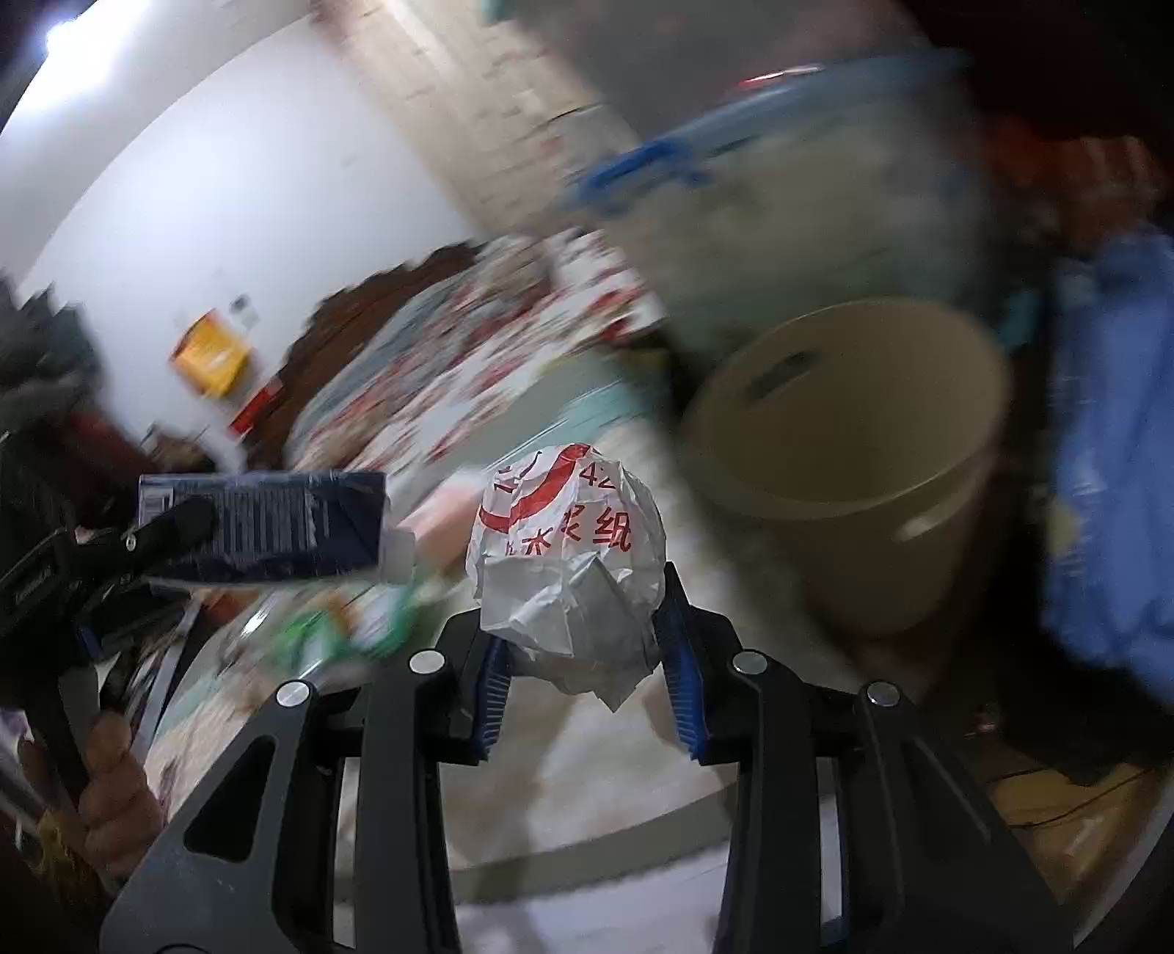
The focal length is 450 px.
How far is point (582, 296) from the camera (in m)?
1.145
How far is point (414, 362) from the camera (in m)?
1.614
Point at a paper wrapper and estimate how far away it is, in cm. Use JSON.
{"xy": [564, 561], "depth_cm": 8.4}
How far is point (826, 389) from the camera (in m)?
0.347
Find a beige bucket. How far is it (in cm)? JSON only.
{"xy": [853, 428], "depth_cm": 34.8}
